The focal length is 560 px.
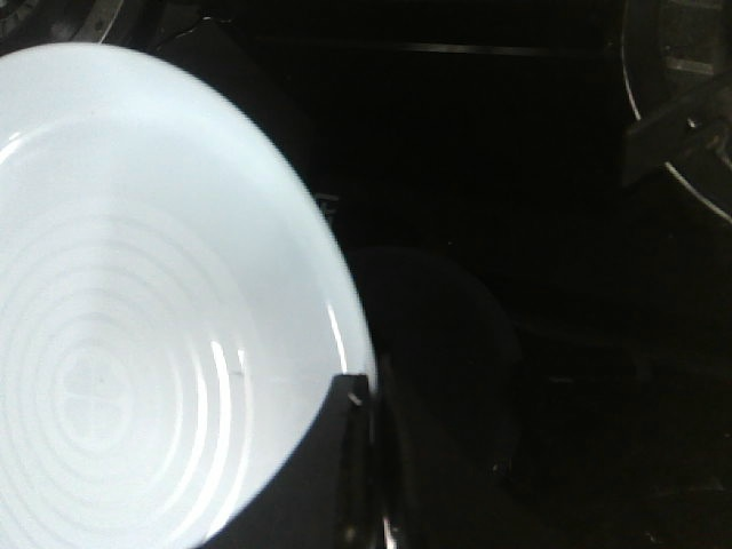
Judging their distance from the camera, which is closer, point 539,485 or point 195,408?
point 195,408

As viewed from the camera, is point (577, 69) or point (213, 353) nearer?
point (213, 353)

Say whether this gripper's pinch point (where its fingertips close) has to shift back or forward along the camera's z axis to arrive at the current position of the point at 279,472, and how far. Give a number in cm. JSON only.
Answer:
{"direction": "back", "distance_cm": 3.8}

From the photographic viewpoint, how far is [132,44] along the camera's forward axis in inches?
12.57

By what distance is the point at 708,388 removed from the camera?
192 mm

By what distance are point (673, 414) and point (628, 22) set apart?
142mm

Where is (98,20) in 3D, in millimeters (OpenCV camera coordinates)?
(-151, -138, 326)

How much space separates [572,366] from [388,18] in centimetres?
17.5

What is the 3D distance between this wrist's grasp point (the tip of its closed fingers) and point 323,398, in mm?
17

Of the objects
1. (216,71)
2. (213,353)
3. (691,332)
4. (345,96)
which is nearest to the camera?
(213,353)

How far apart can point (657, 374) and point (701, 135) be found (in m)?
0.084

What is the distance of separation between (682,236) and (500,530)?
176 mm

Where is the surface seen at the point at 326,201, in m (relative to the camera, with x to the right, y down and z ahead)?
(-0.017, -0.027, 0.260)

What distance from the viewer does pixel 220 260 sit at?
14.3cm

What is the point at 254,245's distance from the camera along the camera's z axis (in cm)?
13.7

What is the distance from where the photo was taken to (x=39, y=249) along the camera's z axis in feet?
0.503

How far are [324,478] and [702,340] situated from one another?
0.560ft

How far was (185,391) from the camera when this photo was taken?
0.482 ft

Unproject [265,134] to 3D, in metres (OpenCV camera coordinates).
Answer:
(-0.048, -0.063, 0.280)

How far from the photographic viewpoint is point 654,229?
0.680 feet

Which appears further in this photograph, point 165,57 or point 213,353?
point 165,57

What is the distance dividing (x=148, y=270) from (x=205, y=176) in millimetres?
31

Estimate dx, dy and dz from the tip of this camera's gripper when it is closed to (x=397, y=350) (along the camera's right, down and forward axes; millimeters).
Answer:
(11, 5, 114)

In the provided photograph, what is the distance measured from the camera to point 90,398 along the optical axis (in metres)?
0.152

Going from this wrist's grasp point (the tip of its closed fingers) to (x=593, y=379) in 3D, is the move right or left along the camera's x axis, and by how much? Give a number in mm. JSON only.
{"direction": "right", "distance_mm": 81}

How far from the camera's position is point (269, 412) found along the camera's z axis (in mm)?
140

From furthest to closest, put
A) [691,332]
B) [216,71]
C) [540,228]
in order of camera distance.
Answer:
[216,71], [540,228], [691,332]
